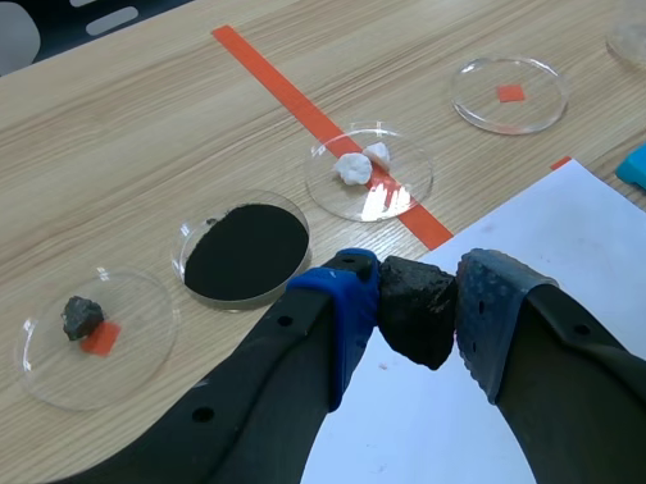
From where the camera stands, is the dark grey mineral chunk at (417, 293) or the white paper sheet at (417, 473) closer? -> I'd say the dark grey mineral chunk.
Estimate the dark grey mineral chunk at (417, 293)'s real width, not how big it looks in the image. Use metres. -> Around 0.021 m across.
